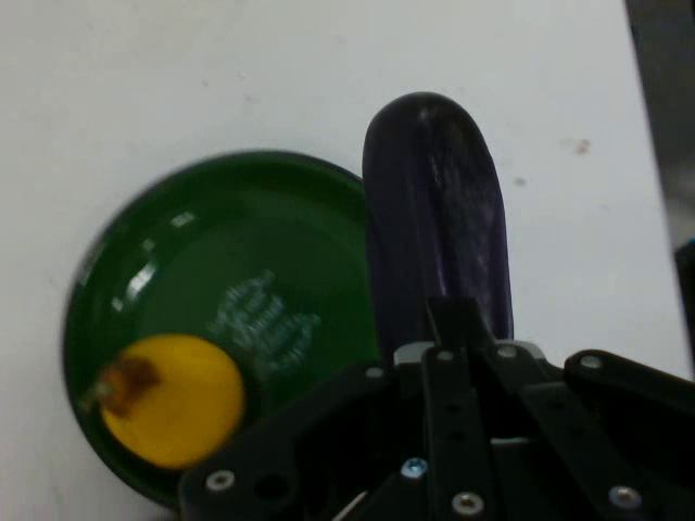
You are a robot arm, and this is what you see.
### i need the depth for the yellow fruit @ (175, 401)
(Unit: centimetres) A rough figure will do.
34

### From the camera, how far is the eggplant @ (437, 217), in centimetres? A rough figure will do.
21

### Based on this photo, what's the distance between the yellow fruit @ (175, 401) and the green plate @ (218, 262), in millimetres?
113

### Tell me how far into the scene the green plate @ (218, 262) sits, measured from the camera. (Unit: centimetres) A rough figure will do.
43

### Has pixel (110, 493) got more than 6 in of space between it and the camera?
Yes

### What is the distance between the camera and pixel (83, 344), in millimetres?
407

